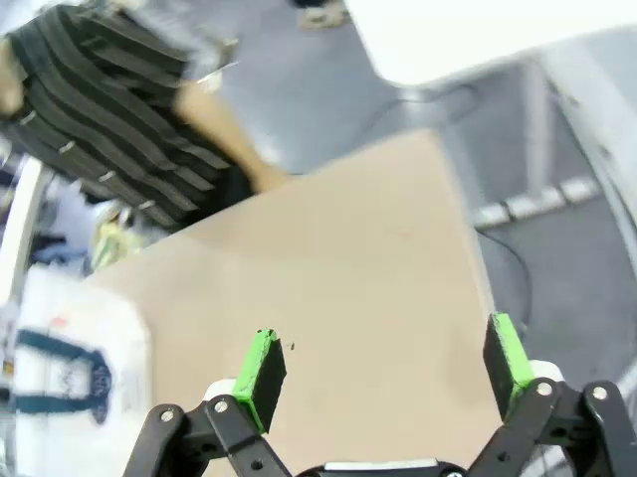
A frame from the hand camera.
- the spot at column 156, row 422 distance to camera: 8.0cm
- Euclidean the spot at column 177, row 310–the spot at column 217, row 425: 54.5cm
- spatial distance the spot at column 156, row 422 to the bag @ column 60, row 387: 60.8cm
